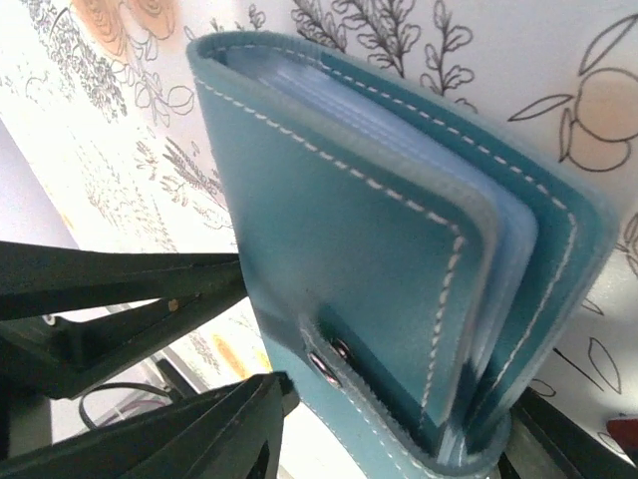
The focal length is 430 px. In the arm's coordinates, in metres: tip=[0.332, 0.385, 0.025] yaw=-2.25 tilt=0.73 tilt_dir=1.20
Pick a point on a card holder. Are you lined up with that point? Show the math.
Card holder: pixel (399, 215)
Where the gripper would land, going straight down: (387, 395)
Error right in the picture ≈ 0.010 m
Error up in the picture ≈ 0.057 m
Picture right, in the arm's axes = (cos(yaw), sin(yaw)) = (cos(-2.25), sin(-2.25)) = (-0.628, -0.778)
Picture up, in the arm's axes = (-sin(yaw), cos(yaw)) = (0.778, -0.628)
Move = error right * picture right + error up * picture up = 0.010 * (-0.628, -0.778) + 0.057 * (0.778, -0.628) = (0.038, -0.044) m
Goal = tip + move = (0.332, 0.385) + (0.038, -0.044) = (0.370, 0.341) m
Distance to move = sqrt(0.038^2 + (-0.044)^2) = 0.058 m
Lined up (within 0.02 m)? 0.058 >= 0.02, so no
